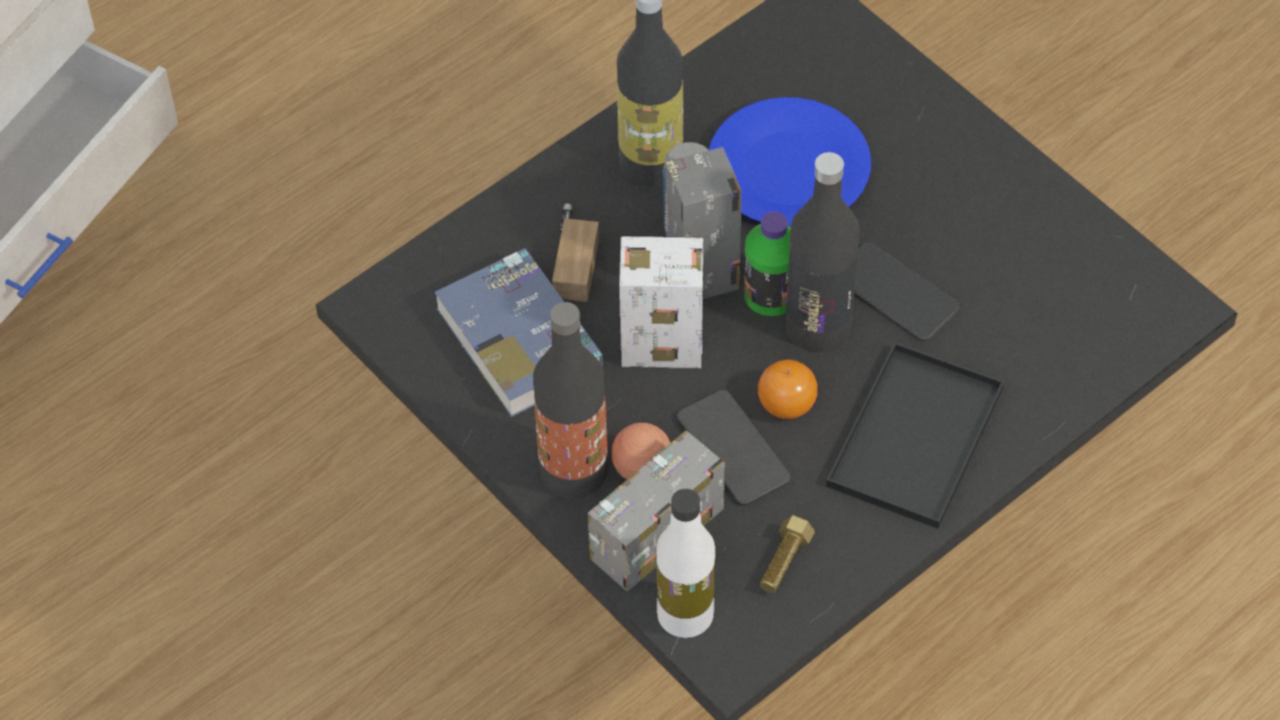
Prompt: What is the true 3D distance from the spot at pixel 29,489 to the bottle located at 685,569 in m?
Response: 1.29m

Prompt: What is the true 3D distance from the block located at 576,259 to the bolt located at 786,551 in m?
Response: 0.45m

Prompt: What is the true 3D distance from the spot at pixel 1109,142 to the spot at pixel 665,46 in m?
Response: 1.18m

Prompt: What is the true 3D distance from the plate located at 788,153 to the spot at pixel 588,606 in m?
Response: 0.72m

